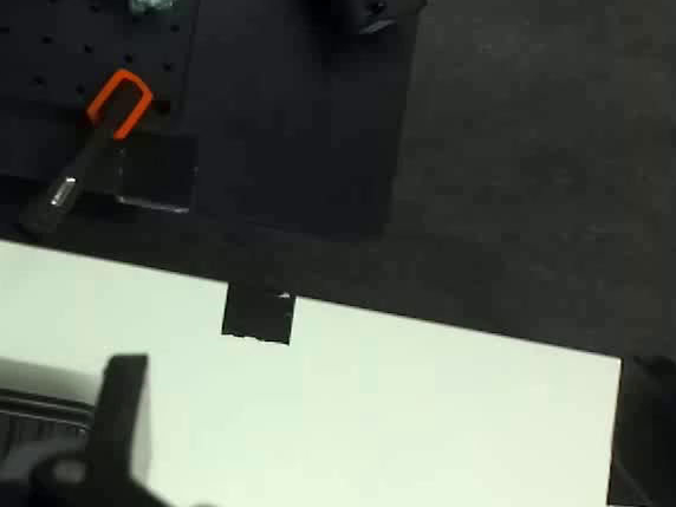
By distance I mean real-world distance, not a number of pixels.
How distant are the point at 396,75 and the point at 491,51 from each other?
969 millimetres

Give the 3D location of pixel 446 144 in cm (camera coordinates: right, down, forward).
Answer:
(17.5, -18.1, 149.3)

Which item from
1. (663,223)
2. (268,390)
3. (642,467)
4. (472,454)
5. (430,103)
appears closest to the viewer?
(642,467)

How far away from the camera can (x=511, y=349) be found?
0.656 metres

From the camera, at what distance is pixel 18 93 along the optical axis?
19.83 inches

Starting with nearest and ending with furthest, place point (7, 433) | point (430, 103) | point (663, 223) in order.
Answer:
point (7, 433), point (430, 103), point (663, 223)

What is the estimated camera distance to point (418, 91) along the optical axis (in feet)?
4.846

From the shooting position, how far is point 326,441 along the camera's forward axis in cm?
60.1

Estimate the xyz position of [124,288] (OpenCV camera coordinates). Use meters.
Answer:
(-0.138, 0.023, 0.546)

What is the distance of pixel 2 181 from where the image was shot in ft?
1.672

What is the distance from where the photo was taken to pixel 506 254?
1.531 m

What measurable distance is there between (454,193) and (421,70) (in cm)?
21.1

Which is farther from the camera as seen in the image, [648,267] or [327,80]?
[648,267]

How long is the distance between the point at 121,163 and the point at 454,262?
102.1 centimetres

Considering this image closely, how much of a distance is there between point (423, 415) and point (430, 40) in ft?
3.211

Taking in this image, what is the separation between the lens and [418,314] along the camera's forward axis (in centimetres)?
147.1

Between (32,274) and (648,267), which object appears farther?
(648,267)

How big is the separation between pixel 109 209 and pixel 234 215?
8.1 cm

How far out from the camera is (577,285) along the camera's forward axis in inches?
62.13

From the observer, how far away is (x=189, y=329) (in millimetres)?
563

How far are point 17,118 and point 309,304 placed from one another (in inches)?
8.95

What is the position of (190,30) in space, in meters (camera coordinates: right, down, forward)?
(-0.094, -0.143, 0.548)

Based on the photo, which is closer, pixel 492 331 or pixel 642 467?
pixel 642 467
